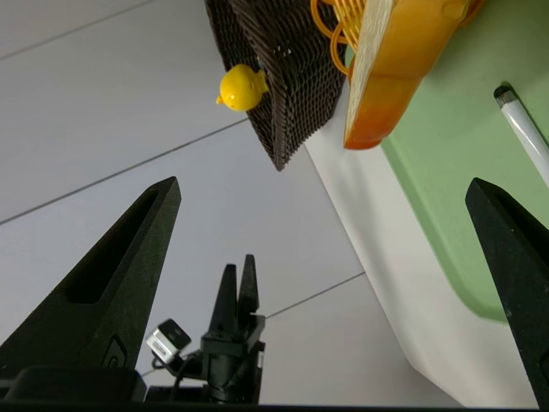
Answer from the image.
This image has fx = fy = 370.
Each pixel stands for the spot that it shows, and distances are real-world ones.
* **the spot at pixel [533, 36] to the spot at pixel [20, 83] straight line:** 21 inches.
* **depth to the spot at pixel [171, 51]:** 20 inches.
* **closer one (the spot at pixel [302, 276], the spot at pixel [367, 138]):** The spot at pixel [367, 138].
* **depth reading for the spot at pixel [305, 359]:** 29 inches.
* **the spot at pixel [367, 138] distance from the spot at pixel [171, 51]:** 17 inches.
